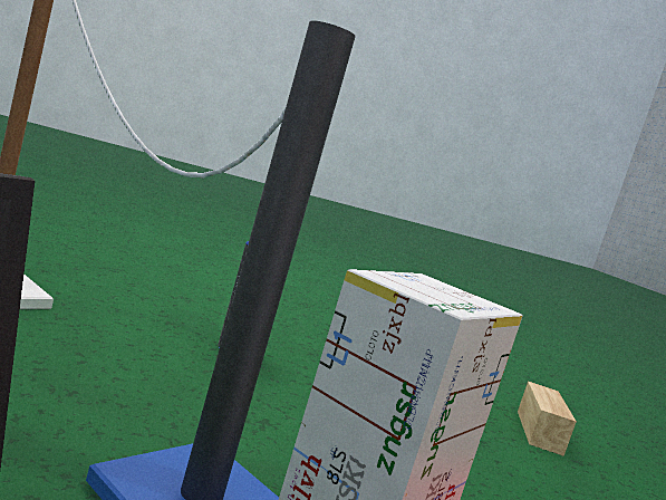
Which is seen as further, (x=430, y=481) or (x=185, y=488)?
(x=185, y=488)

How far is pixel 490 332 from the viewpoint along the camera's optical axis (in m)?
0.304

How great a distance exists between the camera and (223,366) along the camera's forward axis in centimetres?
38.7

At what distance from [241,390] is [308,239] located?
56.09 inches

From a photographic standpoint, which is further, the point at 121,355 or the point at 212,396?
the point at 121,355

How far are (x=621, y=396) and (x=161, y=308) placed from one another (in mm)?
781

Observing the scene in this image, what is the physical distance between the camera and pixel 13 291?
0.784 feet

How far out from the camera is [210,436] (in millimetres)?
392

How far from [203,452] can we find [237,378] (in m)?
0.054

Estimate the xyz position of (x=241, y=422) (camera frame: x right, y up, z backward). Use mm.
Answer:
(-59, -111, -397)

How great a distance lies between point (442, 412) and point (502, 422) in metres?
0.511

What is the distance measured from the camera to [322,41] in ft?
1.165

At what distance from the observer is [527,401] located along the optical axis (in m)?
0.779

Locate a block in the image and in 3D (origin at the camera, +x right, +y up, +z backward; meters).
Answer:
(546, 419), at (0.244, -0.194, -0.704)

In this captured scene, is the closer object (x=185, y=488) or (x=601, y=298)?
(x=185, y=488)

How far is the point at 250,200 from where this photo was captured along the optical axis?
2385mm

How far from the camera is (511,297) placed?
184.5 centimetres

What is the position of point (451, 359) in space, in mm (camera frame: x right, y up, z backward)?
(54, -50, -279)
